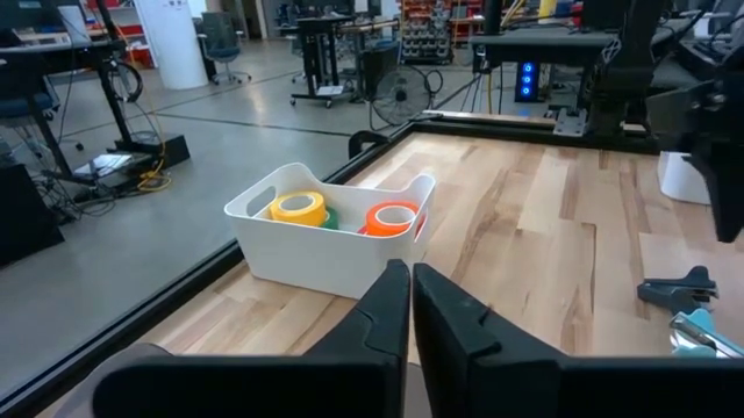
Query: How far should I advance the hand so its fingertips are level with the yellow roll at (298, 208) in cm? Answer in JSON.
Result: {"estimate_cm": 32.4}
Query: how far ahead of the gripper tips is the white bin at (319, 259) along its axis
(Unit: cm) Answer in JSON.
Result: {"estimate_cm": 21.9}
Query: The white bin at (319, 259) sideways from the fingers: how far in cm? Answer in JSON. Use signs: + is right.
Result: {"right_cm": -6.3}
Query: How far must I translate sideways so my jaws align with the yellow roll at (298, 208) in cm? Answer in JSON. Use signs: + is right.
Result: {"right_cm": -10.3}
